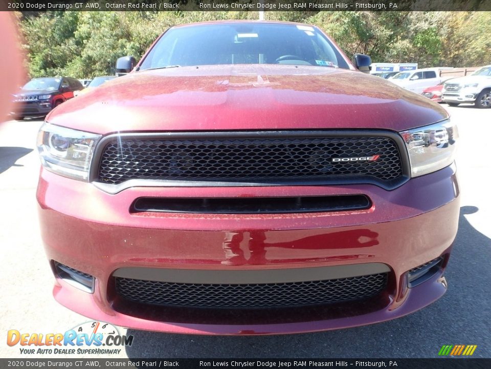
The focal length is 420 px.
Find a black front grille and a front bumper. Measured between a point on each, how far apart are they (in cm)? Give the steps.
Black front grille: pixel (249, 160), depth ~ 172.0 cm
Front bumper: pixel (286, 248), depth ~ 166.1 cm
Gap across the image ~ 37.9 cm
Depth gap = 172.0 - 166.1 = 5.9 cm
Distance = sqrt(gap across the image**2 + depth gap**2) = sqrt(37.9**2 + 5.9**2) = 38.4 cm
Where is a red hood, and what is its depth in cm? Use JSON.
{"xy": [247, 102], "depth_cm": 175.6}
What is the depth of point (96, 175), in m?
1.769
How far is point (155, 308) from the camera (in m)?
1.851
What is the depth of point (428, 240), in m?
1.818
